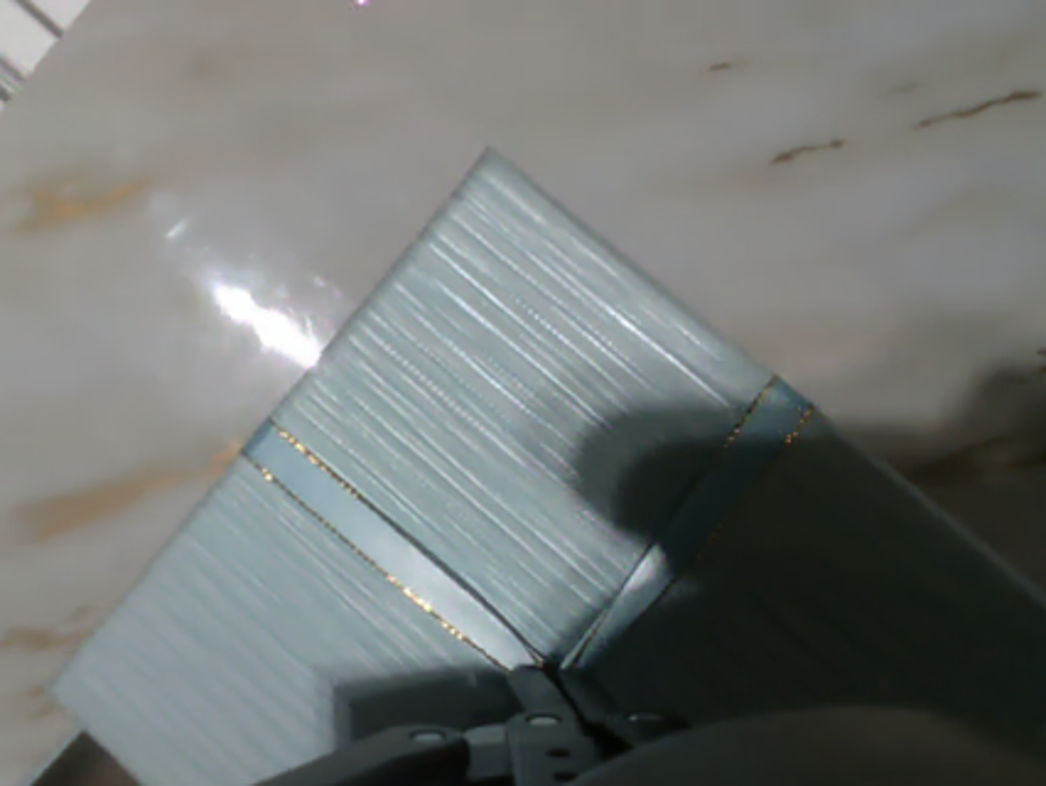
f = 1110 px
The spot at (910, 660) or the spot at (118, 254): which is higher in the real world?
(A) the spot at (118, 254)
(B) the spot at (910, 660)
B
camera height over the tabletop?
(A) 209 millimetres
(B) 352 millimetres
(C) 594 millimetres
B
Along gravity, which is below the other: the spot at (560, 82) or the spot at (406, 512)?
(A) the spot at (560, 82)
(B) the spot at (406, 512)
A
